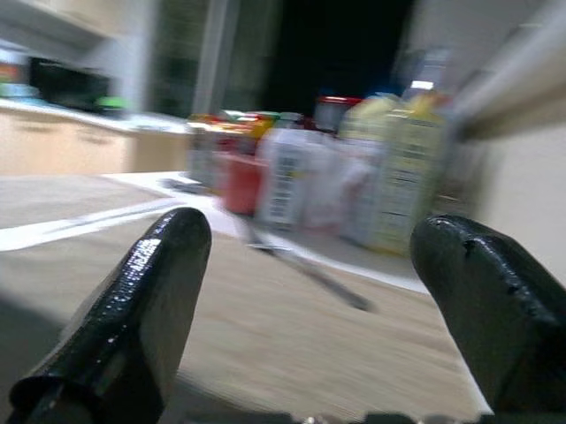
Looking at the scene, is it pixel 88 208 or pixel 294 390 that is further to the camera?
pixel 88 208

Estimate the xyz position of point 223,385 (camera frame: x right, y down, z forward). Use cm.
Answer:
(-2.9, 8.7, 17.5)

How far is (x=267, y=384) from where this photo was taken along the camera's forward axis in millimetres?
182

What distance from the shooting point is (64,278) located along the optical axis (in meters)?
0.241

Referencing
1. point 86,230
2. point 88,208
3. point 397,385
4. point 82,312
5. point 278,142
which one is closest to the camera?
point 82,312

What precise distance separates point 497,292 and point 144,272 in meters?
0.067

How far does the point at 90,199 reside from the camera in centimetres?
44.5

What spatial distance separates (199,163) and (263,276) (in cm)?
39.2

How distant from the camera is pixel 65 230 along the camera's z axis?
32.8 cm

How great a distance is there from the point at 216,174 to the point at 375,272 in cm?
34.8

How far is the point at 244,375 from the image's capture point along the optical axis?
0.185 meters

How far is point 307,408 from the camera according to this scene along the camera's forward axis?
0.171 metres

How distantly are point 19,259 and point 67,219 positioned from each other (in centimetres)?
10.6

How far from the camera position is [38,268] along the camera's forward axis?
24.8 centimetres

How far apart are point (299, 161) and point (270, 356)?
293mm

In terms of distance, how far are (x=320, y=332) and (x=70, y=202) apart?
0.333 metres

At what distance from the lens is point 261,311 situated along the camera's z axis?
256 millimetres

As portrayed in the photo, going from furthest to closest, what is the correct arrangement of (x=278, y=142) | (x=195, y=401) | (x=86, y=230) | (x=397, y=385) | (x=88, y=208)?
(x=278, y=142) → (x=88, y=208) → (x=86, y=230) → (x=397, y=385) → (x=195, y=401)

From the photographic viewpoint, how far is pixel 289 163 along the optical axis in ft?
1.511

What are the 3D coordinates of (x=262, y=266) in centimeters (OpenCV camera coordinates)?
(-1.9, 5.6, 34.3)

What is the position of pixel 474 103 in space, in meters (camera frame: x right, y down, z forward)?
(0.230, -0.126, 0.425)

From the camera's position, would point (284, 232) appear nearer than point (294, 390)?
No

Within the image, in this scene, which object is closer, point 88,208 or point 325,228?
point 88,208
